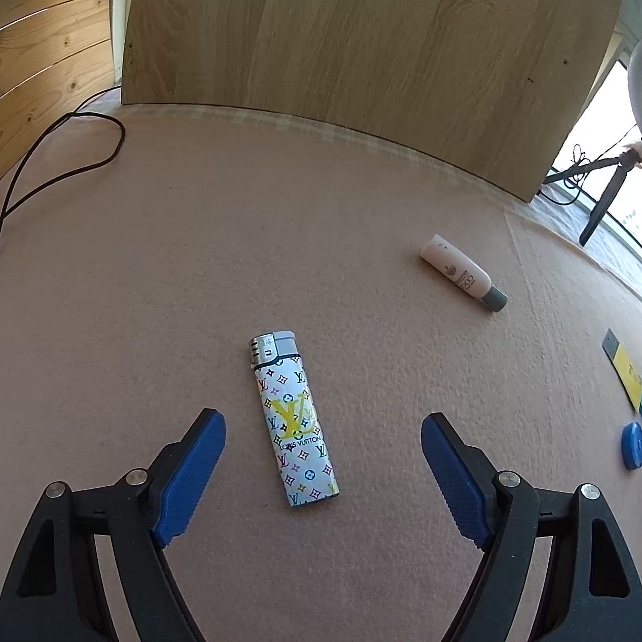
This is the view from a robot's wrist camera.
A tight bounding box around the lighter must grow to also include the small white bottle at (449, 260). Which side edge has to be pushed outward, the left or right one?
right
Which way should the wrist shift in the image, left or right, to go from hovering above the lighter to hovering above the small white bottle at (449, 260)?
right
